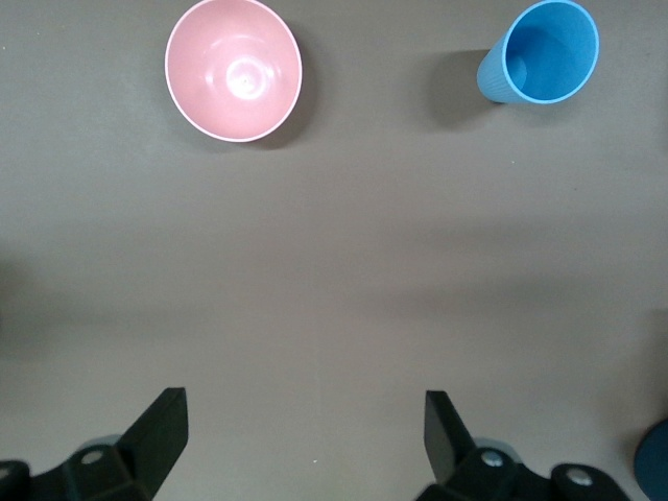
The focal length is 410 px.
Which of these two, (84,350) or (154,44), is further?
(84,350)

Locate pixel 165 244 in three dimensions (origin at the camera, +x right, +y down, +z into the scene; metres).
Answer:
(-0.209, -0.009, 0.491)

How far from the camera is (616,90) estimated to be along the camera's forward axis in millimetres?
451

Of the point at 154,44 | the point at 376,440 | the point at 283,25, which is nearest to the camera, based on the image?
the point at 283,25

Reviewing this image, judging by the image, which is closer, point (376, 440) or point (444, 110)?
point (444, 110)

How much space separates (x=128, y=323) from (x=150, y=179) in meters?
0.188

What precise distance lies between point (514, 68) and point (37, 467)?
81.2 cm

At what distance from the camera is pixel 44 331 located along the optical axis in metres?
0.518

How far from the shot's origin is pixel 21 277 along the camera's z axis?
50.0 cm

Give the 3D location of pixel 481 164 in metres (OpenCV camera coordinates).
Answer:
(0.169, -0.102, 0.470)

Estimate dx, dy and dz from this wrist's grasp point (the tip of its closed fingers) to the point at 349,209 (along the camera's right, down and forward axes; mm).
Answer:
(26, -111, 317)

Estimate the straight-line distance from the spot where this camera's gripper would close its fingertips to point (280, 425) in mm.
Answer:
432

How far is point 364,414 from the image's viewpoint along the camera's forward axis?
1.799 ft

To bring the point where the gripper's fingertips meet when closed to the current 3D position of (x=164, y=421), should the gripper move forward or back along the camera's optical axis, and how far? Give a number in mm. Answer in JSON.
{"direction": "back", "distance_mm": 34}

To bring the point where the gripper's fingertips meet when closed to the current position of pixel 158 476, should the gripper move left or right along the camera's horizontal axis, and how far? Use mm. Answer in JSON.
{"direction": "left", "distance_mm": 45}

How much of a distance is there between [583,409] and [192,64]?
0.650 m

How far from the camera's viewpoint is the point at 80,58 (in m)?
0.441

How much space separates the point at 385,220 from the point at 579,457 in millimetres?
443

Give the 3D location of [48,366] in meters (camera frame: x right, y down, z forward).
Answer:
(-0.382, 0.152, 0.530)

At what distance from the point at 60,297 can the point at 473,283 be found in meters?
0.522

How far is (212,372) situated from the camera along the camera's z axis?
20.93 inches

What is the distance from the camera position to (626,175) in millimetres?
473

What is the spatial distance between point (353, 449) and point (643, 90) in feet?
1.874

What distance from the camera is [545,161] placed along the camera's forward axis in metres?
0.469

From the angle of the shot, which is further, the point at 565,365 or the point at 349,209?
the point at 565,365

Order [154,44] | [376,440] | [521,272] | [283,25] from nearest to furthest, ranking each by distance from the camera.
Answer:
[283,25]
[154,44]
[521,272]
[376,440]

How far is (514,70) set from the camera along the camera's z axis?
0.446 meters
